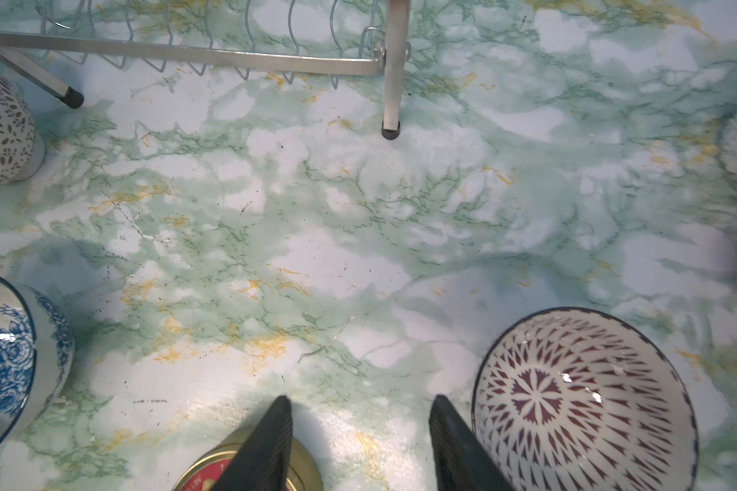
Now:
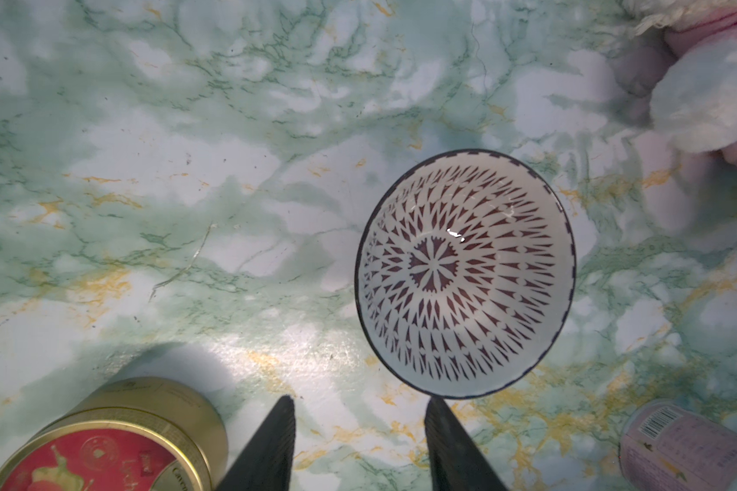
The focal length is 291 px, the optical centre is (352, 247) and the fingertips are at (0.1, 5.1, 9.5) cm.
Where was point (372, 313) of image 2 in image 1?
[479, 430]
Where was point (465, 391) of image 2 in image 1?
out of view
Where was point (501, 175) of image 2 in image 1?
[611, 333]
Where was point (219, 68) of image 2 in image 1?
[378, 209]
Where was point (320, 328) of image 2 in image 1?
[420, 428]
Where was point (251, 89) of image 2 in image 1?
[397, 225]
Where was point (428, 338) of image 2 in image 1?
[527, 470]
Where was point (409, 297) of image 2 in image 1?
[509, 422]
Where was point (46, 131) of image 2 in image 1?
[265, 235]
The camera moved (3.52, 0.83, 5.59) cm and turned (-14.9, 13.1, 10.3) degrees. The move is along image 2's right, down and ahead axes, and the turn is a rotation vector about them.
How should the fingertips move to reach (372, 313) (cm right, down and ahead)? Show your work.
Match in image 1: (479, 430)
Lens distortion: small
Without the rotation = (479, 430) rotated by (14.9, -13.1, -10.3) degrees = (416, 314)
Parallax in x = 416 - 372 = 44 px
Pixels from centre = 416 - 352 = 64 px
Depth = (focal length * move right - pixels from centre * move ahead) / parallax = (291 * 3.52 - 64 * 5.59) / 44 = (1024.32 - 357.76) / 44 = 666.56 / 44 = 15.1 cm
Right of the camera ≈ 1.1 cm
Down from the camera ≈ 3.2 cm
Offset = (right, down, depth) - fingertips = (1.1, 3.2, 15.1) - (0.1, 5.1, 9.5) = (1.0, -1.9, 5.6) cm
Between the fingers? no
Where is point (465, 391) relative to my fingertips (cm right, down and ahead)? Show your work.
Match in image 1: out of view, so can't triangulate
Depth by eye ≈ 15.3 cm
Right of the camera ≈ 6.0 cm
Down from the camera ≈ 7.1 cm
Offset = (right, down, depth) - fingertips = (6.0, 7.1, 15.3) - (0.1, 5.1, 9.5) = (5.9, 2.0, 5.8) cm
Between the fingers? no
